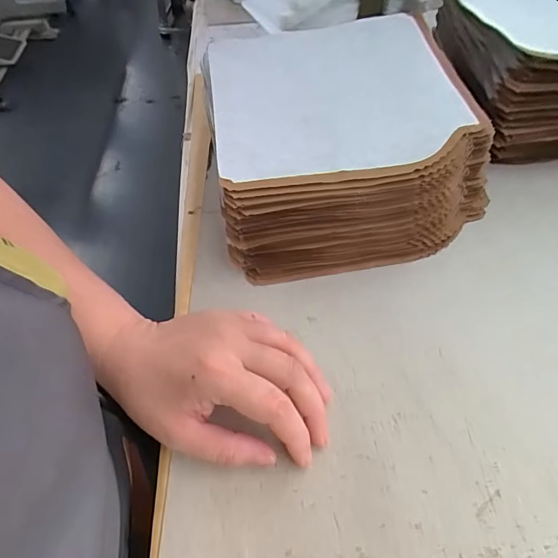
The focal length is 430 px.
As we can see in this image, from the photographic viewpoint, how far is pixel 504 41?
386mm

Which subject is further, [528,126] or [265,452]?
[528,126]

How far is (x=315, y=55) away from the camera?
409mm

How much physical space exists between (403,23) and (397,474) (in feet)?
1.384

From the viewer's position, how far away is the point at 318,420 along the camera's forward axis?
267mm

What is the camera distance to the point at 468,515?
246 mm

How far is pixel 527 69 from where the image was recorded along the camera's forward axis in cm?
37.7

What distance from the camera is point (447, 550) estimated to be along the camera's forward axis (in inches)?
9.30

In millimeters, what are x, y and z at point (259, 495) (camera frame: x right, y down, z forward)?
(-11, 127, 255)

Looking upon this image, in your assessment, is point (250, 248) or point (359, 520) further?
point (250, 248)

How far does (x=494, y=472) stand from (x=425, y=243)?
0.580 feet

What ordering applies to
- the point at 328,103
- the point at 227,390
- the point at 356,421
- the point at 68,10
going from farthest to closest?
1. the point at 68,10
2. the point at 328,103
3. the point at 356,421
4. the point at 227,390

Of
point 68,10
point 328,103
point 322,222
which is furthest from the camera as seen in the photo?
point 68,10

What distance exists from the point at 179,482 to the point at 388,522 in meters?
0.123

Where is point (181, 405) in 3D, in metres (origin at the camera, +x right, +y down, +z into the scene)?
(-0.056, 0.074, 0.253)

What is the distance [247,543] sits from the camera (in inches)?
9.47

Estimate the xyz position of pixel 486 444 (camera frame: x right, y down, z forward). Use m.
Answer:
(0.128, 0.102, 0.269)

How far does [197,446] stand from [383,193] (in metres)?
0.218

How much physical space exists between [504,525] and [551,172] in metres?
0.341

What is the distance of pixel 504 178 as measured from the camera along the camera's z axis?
1.417 ft

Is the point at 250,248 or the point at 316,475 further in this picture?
the point at 250,248

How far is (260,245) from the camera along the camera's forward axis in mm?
331

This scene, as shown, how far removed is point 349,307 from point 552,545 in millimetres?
185
